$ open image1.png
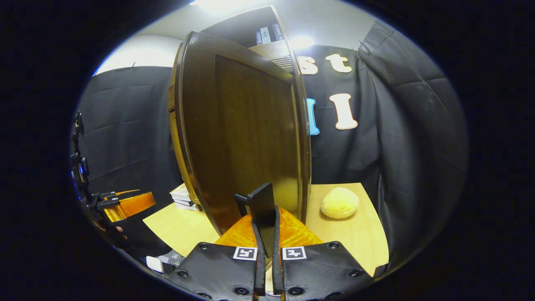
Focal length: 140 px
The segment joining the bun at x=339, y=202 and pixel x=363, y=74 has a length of 108.0 centimetres.
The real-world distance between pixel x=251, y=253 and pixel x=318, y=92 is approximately 106.4 centimetres.
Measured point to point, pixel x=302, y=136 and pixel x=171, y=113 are 54.0 centimetres apart.
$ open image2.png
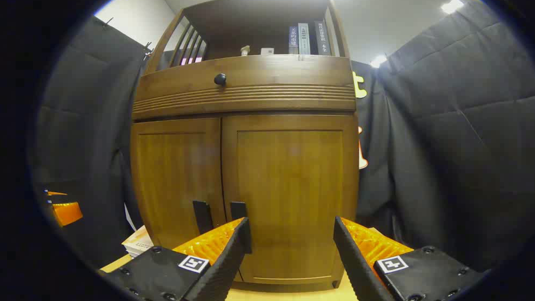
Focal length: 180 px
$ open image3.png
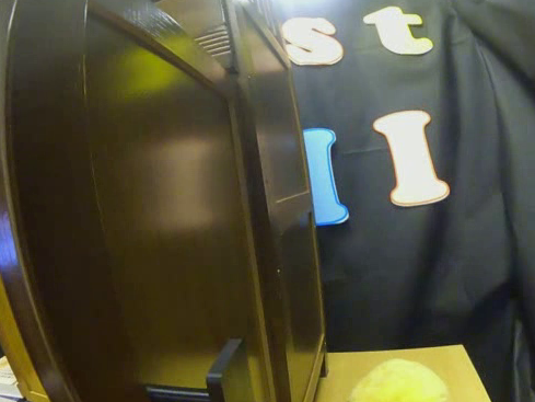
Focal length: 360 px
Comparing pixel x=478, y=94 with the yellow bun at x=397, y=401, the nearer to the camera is the yellow bun at x=397, y=401.
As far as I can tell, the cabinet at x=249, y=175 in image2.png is 33.2 centimetres from the camera.
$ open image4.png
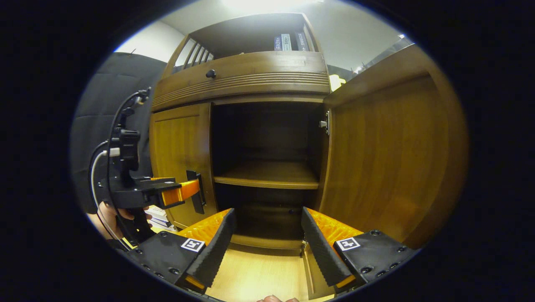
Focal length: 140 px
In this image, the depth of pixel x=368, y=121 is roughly 12.6 centimetres.
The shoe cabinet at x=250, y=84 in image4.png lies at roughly 26.2 centimetres from the camera.
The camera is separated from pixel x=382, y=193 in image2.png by 86.4 centimetres.
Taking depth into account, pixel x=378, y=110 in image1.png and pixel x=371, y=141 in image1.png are 26.7 centimetres apart.
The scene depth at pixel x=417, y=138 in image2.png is 68.7 centimetres.
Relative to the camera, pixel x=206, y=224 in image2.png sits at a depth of 32.1 centimetres.
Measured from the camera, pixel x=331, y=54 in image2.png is 41.0 centimetres away.
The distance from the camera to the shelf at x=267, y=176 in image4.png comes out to 36.0 centimetres.
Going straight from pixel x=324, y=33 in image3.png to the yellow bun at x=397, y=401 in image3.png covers 113.6 centimetres.
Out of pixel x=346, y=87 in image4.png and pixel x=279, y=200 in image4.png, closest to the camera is pixel x=346, y=87 in image4.png.
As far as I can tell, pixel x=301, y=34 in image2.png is 43.7 centimetres from the camera.
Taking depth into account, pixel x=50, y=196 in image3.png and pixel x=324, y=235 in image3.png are 91.2 centimetres apart.
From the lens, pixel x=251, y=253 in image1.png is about 5.9 centimetres away.
